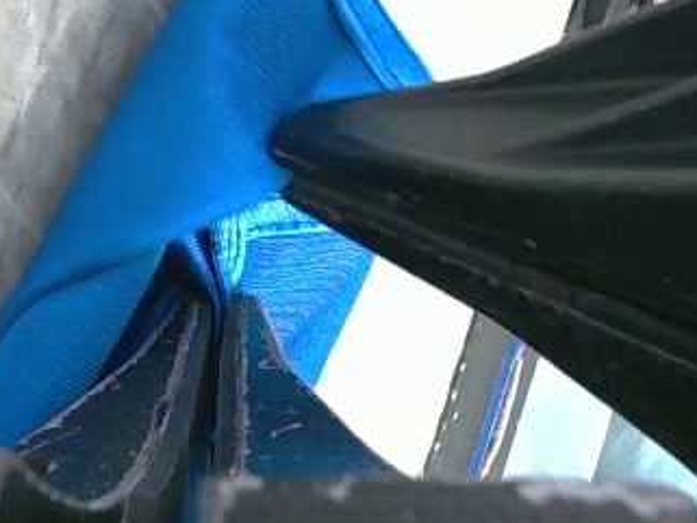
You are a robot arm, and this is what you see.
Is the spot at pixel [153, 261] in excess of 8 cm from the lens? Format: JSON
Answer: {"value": true}
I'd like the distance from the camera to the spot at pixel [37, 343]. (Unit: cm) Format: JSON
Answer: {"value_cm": 11.0}
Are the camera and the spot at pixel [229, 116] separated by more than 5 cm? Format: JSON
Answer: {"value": true}
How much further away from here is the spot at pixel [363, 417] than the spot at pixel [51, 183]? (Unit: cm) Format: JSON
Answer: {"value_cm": 13.9}
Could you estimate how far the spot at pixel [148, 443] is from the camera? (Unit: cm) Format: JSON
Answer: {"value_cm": 8.1}
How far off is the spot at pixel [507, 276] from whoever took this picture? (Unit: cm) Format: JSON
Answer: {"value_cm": 10.0}
